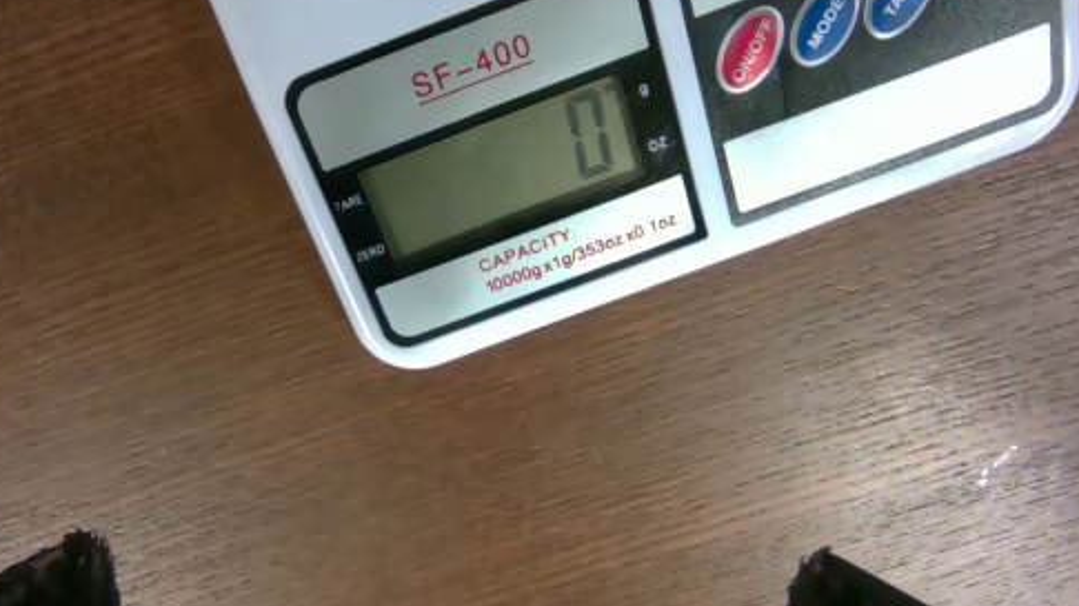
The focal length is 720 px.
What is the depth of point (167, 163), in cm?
15.4
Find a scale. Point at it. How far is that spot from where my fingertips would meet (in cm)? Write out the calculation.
Where the fingertips would meet: pixel (457, 587), depth ≈ 9.5 cm
Scale: pixel (487, 32), depth ≈ 12.9 cm
Forward = object depth - fingertip depth = 12.9 - 9.5 = 3.4 cm
Right of the fingertips ≈ 0.5 cm
Down from the fingertips ≈ -8.8 cm
Total distance = √(forward² + right² + down²) = √(3.4² + 0.5² + (-8.8)²) = 9.4 cm
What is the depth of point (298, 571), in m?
0.178
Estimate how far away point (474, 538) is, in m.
0.177
